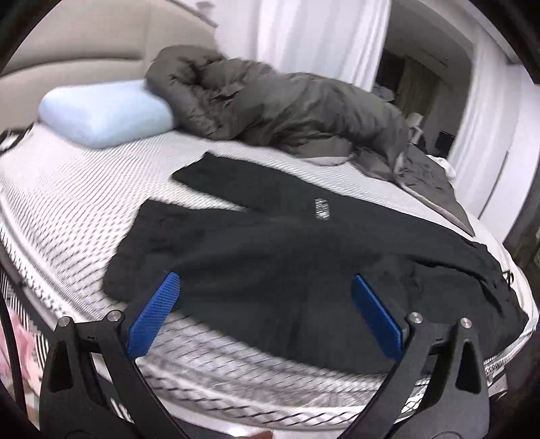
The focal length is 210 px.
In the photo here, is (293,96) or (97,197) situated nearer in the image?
(97,197)

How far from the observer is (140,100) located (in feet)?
1.58

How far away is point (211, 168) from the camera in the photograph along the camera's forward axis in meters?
0.39

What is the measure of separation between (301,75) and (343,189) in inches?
18.75

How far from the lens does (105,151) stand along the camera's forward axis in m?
0.36

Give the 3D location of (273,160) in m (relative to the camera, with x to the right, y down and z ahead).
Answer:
(0.026, -0.152, 0.595)

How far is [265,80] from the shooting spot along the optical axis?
60.8 cm

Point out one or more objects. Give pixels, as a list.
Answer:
- pants (303, 263)

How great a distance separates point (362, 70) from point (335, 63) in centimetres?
27.9

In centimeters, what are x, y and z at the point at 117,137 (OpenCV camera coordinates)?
(-36.5, -18.6, 40.5)

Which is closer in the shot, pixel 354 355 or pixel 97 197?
pixel 354 355

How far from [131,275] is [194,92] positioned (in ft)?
2.22

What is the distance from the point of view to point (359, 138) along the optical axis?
2.794 ft

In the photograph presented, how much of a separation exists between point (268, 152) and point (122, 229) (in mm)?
523

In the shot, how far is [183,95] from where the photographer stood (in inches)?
22.44

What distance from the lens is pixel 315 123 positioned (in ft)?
2.18

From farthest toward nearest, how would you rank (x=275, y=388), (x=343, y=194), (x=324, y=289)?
(x=343, y=194) → (x=324, y=289) → (x=275, y=388)

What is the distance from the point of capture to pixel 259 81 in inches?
24.05
